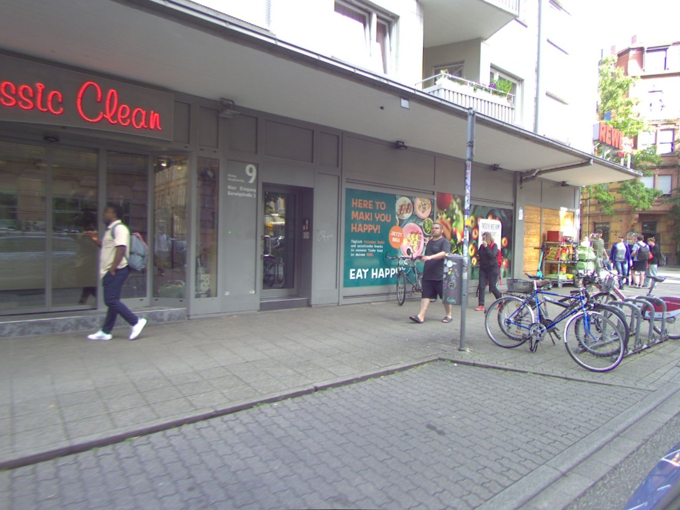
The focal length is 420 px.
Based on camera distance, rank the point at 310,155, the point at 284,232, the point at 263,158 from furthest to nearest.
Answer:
the point at 284,232 → the point at 310,155 → the point at 263,158

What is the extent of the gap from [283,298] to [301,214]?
1.67 metres

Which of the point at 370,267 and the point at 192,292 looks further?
the point at 370,267

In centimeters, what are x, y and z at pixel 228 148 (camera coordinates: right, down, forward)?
(-182, -168, 687)

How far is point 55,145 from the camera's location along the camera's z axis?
5.90 meters

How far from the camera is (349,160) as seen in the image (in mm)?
8472

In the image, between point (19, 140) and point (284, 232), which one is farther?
point (284, 232)

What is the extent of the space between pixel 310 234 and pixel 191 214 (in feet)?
7.77

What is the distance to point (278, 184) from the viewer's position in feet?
26.1

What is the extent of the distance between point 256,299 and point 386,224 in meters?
3.39

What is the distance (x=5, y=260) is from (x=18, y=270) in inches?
10.0

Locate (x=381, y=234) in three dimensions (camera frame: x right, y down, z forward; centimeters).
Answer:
(90, -42, 911)

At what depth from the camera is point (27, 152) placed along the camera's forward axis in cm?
921

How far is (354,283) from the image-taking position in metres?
8.69

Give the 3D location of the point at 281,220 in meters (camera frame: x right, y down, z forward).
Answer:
(-1.28, -0.73, 9.28)

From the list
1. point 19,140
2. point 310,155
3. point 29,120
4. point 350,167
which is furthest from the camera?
point 350,167

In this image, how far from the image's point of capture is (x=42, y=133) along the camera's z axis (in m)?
5.65

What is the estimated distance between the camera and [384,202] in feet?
29.9

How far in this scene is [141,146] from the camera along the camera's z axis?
6.48 meters

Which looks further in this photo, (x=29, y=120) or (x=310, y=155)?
(x=310, y=155)

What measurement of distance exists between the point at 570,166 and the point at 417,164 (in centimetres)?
509

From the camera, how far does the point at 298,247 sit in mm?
8405

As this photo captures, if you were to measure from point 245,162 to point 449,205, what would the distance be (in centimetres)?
552
